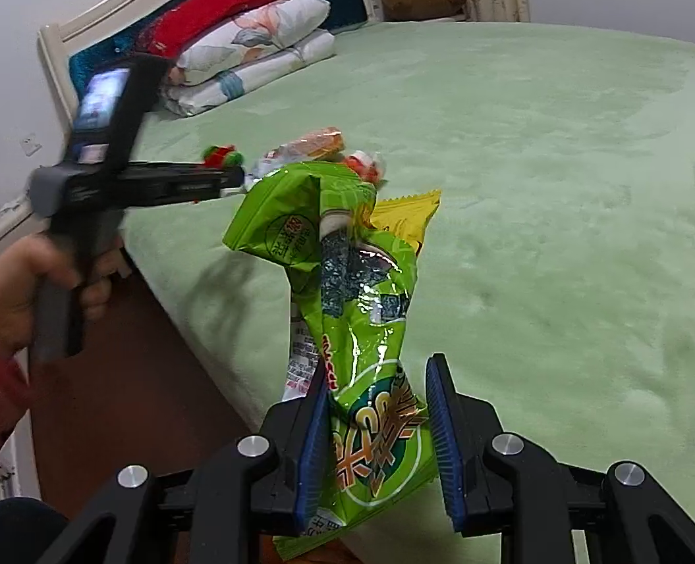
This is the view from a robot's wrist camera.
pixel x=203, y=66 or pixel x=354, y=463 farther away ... pixel x=203, y=66
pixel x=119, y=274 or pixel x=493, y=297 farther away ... pixel x=119, y=274
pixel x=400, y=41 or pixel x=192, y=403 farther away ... pixel x=400, y=41
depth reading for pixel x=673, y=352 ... 184 millimeters
